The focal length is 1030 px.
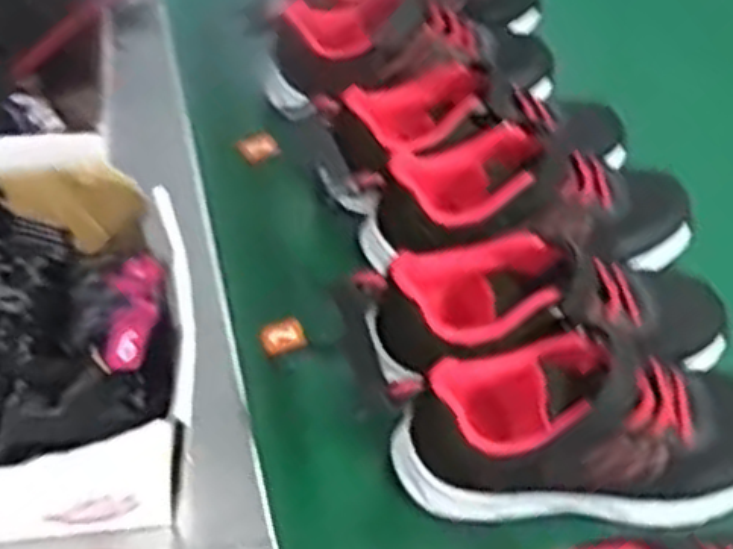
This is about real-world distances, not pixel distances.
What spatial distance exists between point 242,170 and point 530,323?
0.30 m

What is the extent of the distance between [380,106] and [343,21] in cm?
11.3

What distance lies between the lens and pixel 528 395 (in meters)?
0.59

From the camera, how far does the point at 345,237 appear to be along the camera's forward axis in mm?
755

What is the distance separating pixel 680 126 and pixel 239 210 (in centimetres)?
145.7

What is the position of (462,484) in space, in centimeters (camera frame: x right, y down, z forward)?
(5.4, 11.9, 58.1)

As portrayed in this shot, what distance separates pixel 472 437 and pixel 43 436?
0.737 ft

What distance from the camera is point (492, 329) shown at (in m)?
0.61

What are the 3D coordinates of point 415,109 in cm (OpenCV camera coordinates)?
(3.5, -11.9, 75.6)

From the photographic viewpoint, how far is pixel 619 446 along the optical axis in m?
0.57

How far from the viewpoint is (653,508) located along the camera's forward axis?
0.58 meters

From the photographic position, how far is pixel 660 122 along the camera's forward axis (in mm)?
2058

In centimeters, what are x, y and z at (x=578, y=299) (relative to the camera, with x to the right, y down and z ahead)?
(12.2, 1.5, 59.9)

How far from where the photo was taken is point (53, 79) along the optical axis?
78.4 cm

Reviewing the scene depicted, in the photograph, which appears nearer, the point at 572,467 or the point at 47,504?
the point at 47,504

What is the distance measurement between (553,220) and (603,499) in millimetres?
200

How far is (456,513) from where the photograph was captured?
579mm

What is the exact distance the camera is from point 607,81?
6.758ft
